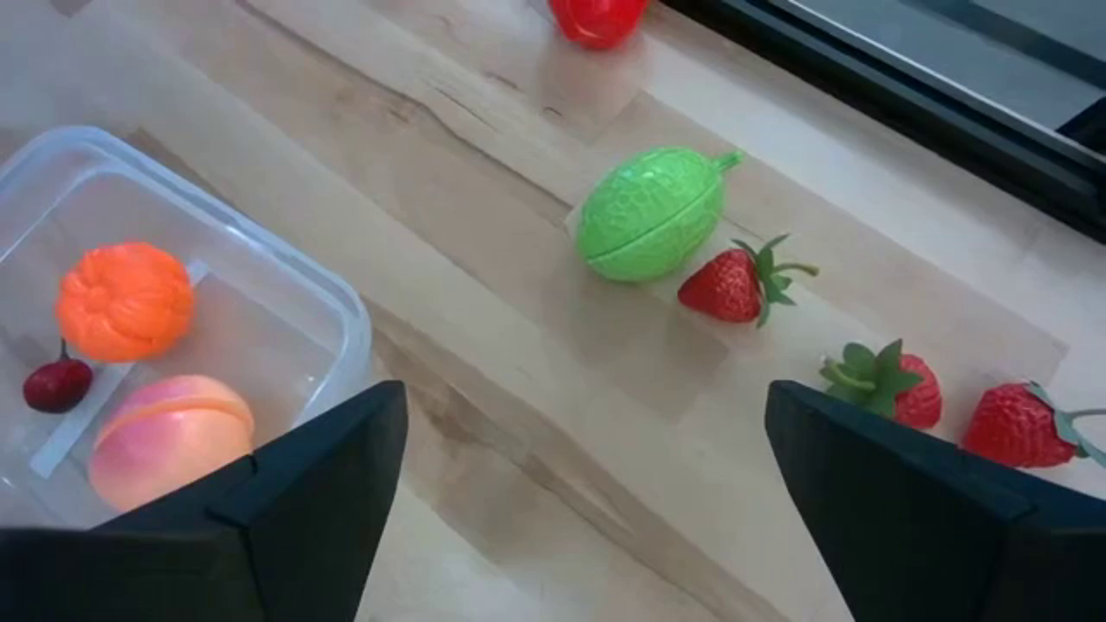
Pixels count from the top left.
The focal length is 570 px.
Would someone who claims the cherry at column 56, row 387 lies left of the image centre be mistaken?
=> no
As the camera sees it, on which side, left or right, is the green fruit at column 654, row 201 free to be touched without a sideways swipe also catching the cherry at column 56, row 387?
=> right
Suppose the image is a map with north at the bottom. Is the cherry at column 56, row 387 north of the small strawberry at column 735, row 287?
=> yes
